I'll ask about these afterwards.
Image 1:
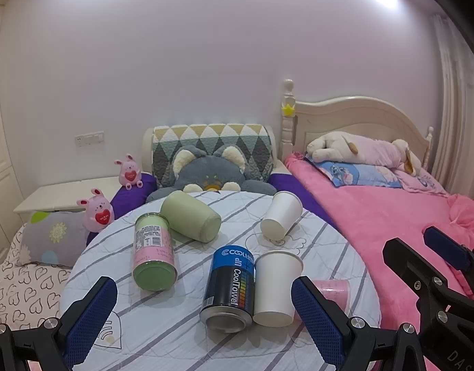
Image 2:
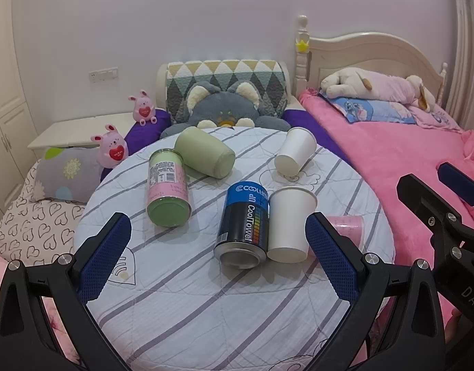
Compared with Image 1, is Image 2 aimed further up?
no
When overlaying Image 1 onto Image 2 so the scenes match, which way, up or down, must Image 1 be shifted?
up
